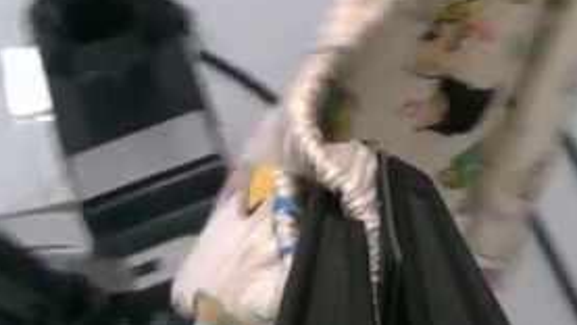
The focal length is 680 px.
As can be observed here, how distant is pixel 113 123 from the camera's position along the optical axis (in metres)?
0.630

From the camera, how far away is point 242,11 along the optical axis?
1344 millimetres

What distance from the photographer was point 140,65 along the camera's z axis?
2.140ft

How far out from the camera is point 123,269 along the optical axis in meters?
0.580

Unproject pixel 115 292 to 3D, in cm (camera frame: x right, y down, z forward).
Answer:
(-13.6, 10.4, 53.3)

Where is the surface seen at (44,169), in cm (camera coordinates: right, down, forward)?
(-40.4, 1.3, 113.1)

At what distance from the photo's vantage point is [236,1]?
1355 millimetres

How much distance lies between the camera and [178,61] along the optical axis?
0.654 meters

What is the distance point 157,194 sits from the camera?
2.003 feet

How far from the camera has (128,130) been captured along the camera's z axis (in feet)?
2.055

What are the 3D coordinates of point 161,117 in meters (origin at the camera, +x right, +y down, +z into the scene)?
(-0.117, -0.041, 0.630)

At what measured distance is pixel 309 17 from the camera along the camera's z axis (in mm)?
1353
